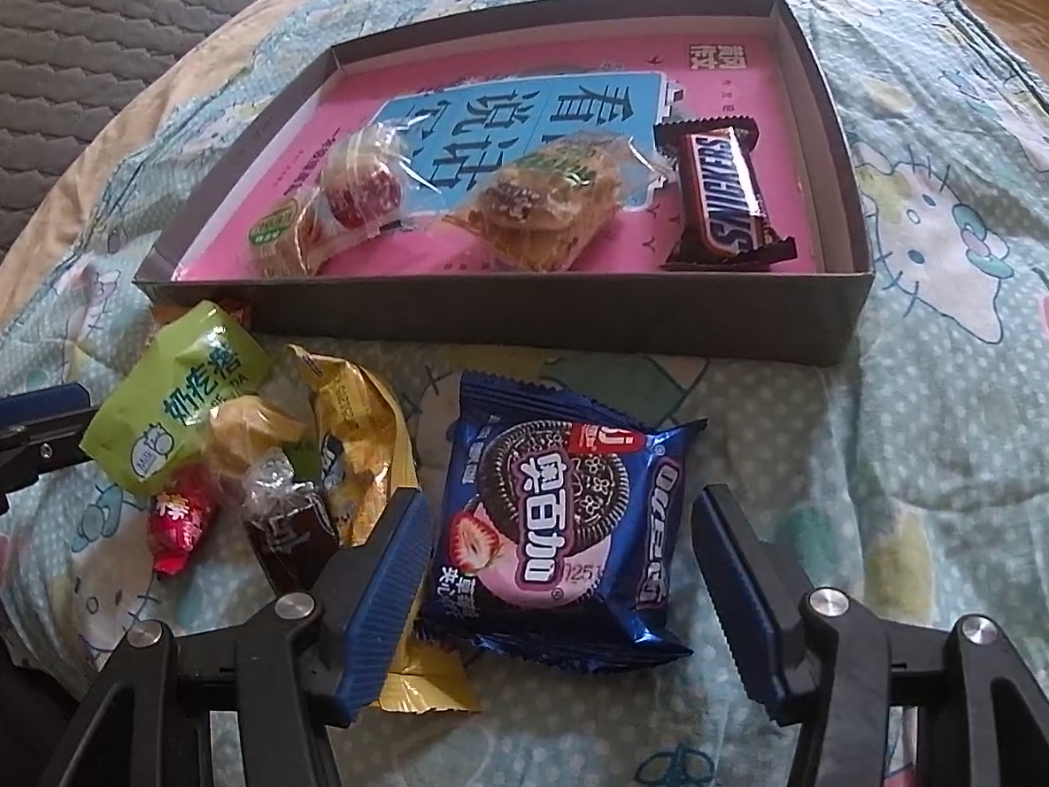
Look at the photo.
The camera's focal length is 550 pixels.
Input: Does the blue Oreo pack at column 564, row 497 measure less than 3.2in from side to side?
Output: yep
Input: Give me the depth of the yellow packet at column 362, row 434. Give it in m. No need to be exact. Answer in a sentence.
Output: The yellow packet at column 362, row 434 sits 0.15m from the camera.
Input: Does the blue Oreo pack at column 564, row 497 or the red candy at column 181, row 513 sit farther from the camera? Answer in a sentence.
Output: Of the blue Oreo pack at column 564, row 497 and the red candy at column 181, row 513, the one farther from the camera is the red candy.
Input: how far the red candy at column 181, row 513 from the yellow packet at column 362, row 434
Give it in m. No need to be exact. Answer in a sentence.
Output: The red candy at column 181, row 513 and the yellow packet at column 362, row 434 are 0.08m apart.
